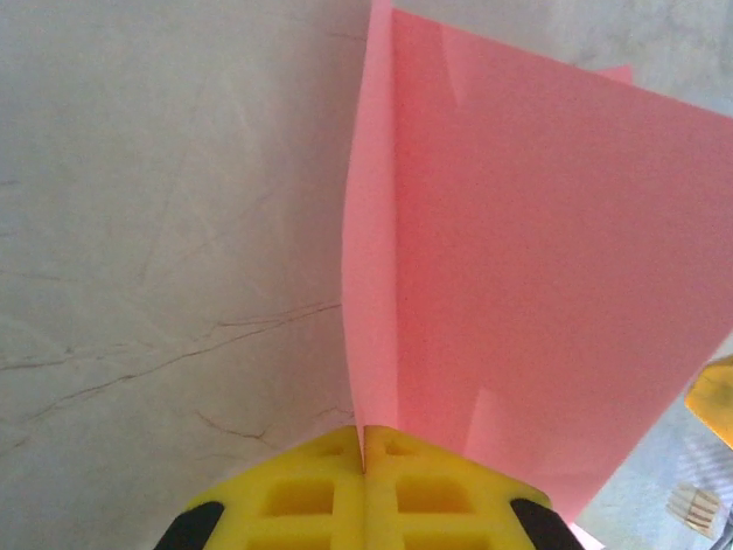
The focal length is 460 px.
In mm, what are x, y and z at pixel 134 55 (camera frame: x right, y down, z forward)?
(-34, -32, 65)

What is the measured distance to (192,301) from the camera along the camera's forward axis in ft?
0.259

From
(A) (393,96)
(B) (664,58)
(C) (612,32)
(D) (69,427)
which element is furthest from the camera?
(B) (664,58)

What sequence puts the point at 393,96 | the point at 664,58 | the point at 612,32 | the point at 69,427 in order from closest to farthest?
the point at 69,427, the point at 393,96, the point at 612,32, the point at 664,58

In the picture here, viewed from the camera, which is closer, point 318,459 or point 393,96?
point 318,459

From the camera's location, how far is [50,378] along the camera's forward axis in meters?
0.068

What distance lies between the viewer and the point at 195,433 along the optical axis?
85 mm

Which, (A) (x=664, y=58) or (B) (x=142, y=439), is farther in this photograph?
(A) (x=664, y=58)

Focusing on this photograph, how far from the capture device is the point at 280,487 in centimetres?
6.9

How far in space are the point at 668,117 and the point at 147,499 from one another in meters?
0.129

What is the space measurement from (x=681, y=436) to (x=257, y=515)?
0.343 meters

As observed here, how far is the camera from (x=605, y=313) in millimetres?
117

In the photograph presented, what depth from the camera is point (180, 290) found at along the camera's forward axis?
0.077 meters

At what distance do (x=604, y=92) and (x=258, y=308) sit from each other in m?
0.085

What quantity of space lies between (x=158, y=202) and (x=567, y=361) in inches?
4.16

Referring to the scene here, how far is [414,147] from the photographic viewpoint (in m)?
0.100

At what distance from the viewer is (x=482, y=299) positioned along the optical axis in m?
0.115

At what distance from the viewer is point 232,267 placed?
8.2 cm

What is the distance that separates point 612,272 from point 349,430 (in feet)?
0.247

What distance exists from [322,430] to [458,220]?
5.8 cm

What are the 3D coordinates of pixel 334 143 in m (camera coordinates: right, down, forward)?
(-0.006, -0.026, 0.090)

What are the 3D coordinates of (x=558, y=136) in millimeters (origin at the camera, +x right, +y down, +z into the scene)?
(42, -31, 101)

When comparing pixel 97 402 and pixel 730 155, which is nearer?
pixel 97 402
